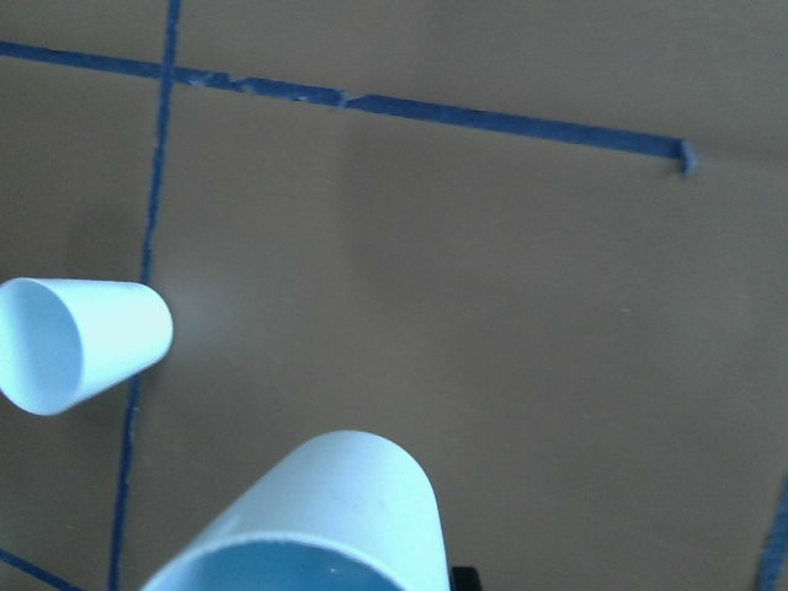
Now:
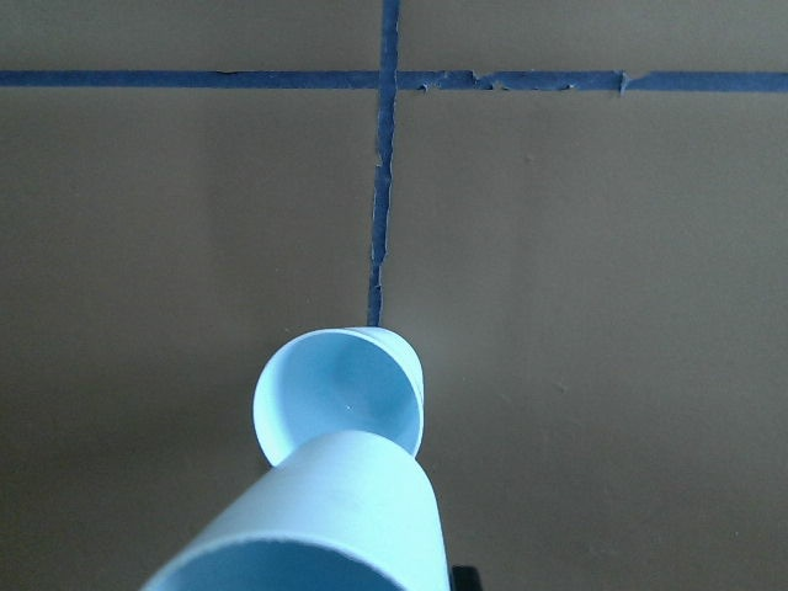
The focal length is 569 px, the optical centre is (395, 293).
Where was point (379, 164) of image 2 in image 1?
[156, 145]
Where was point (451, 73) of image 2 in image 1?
[214, 73]
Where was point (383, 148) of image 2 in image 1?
[159, 132]
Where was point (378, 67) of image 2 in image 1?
[161, 61]
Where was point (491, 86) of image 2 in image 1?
[243, 90]
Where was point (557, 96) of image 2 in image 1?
[291, 106]
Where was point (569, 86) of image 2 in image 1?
[300, 98]
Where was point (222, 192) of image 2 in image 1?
[45, 152]
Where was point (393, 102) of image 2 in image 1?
[169, 93]
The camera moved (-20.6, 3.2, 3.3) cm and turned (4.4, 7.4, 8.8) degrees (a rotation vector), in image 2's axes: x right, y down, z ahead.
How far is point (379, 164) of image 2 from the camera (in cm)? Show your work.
In image 1: (156, 145)
Lens distortion: small
Without the rotation = (156, 145) rotated by (-4.4, -7.4, -8.8) degrees = (51, 228)
Shift in x = 51 − 379 = -328 px
Pixels from centre = 51 − 395 = -344 px
Depth = (focal length × move right − pixels from centre × move ahead) / shift = (569 × (-20.6) − (-344) × 3.3) / (-328) = (-11721.4 − (-1135.2)) / (-328) = -10586.2 / (-328) = 32.3 cm
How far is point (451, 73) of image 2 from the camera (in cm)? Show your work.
In image 1: (214, 73)
Lens distortion: small
Without the rotation = (214, 73) rotated by (-4.4, -7.4, -8.8) degrees = (105, 148)
Shift in x = 105 − 451 = -346 px
Pixels from centre = 105 − 395 = -290 px
Depth = (focal length × move right − pixels from centre × move ahead) / shift = (569 × (-20.6) − (-290) × 3.3) / (-346) = (-11721.4 − (-957)) / (-346) = -10764.4 / (-346) = 31.1 cm
